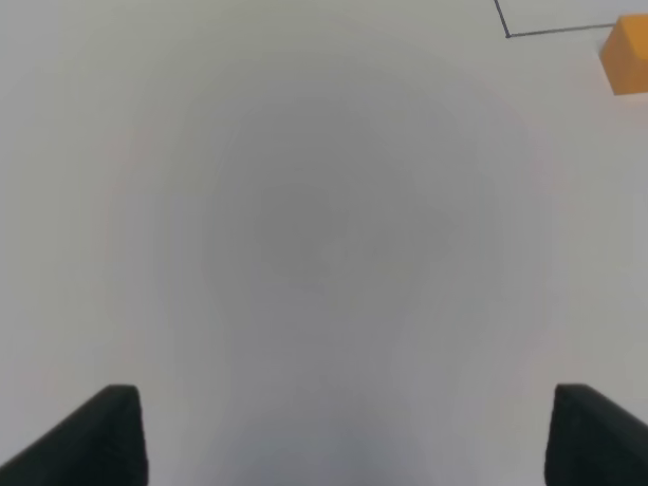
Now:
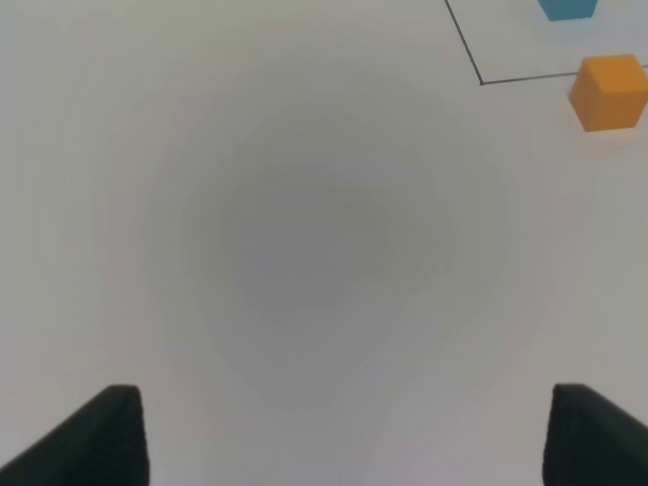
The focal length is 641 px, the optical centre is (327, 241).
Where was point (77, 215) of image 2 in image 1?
[86, 190]
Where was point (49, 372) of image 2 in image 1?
[71, 362]
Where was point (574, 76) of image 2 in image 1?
[608, 30]
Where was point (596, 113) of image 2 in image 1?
[629, 78]
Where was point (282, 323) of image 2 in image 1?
[299, 313]
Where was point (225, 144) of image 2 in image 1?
[235, 109]
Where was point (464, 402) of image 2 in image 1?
[478, 397]
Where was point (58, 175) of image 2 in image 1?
[63, 145]
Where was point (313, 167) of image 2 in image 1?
[327, 137]
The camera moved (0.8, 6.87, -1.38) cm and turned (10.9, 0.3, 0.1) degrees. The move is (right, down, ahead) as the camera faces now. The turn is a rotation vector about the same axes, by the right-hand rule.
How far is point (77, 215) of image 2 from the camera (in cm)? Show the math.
Same point in image 1: (86, 190)
Lens distortion: small
With the camera's turn undone = (86, 190) rotated by (-10.9, -0.3, -0.1) degrees = (81, 313)
Disparity in y = 313 - 215 = 98 px
Pixels from centre = 313 - 241 = 72 px
Depth = (focal length * move down - pixels from centre * move ahead) / disparity = (641 * 6.87 - 72 * (-1.38)) / 98 = (4403.67 - (-99.36)) / 98 = 4503.03 / 98 = 45.9 cm
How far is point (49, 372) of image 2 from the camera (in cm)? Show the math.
Same point in image 1: (71, 362)
Lens distortion: small
With the camera's turn undone = (71, 362) rotated by (-10.9, -0.3, -0.1) degrees = (53, 496)
Disparity in y = 496 - 372 = 124 px
Pixels from centre = 496 - 241 = 255 px
Depth = (focal length * move down - pixels from centre * move ahead) / disparity = (641 * 6.87 - 255 * (-1.38)) / 124 = (4403.67 - (-351.9)) / 124 = 4755.57 / 124 = 38.4 cm
